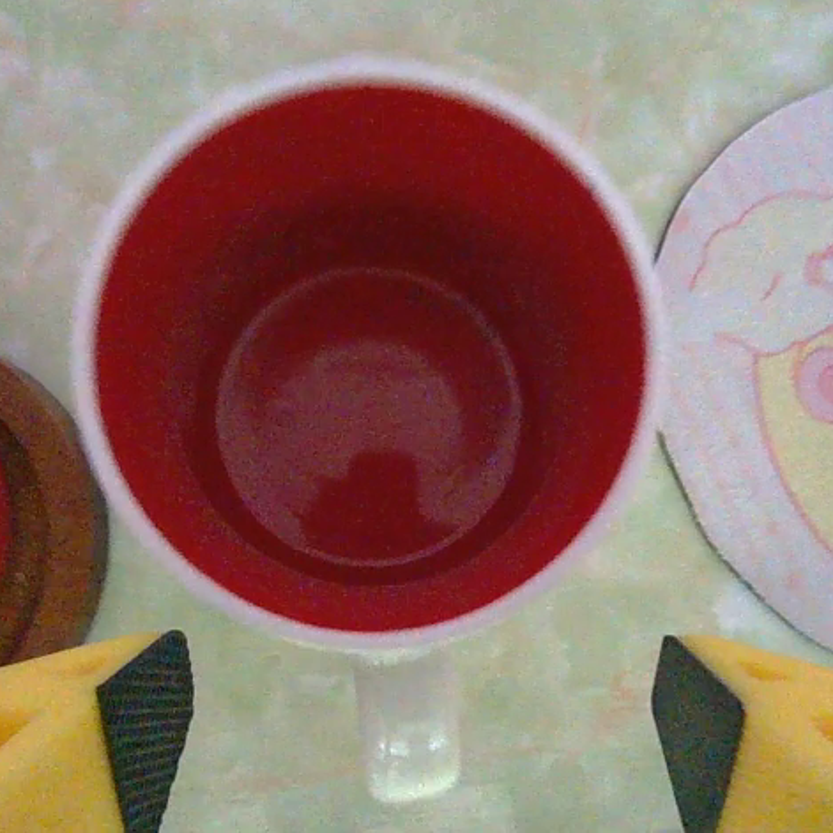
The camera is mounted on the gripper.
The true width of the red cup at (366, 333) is 3.2 in.
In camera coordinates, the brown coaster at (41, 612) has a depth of 6.3 in.
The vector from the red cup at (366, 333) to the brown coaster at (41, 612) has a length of 4.0 in.
